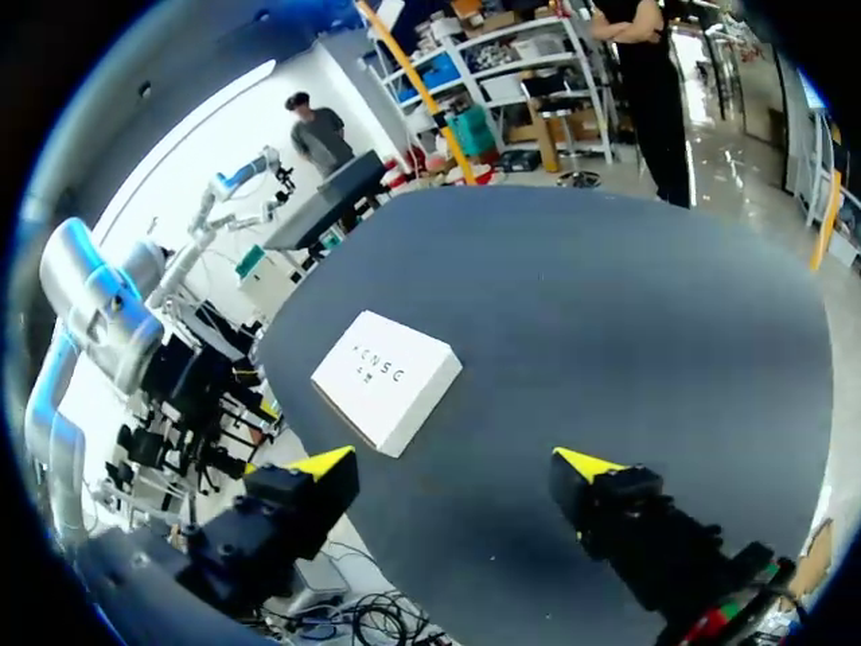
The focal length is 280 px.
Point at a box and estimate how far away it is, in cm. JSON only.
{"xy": [386, 376], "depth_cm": 35.7}
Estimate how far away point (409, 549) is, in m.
0.25
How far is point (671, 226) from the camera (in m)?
0.33
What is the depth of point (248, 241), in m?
2.23
